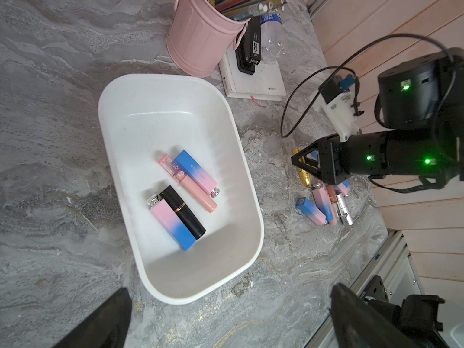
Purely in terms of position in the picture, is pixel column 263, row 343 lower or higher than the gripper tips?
lower

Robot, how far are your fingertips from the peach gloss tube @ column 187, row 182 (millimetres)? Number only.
207

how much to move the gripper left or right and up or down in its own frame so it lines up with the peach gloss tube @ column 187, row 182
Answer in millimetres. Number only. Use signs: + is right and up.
-62, -47

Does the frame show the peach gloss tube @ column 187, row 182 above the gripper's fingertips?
yes

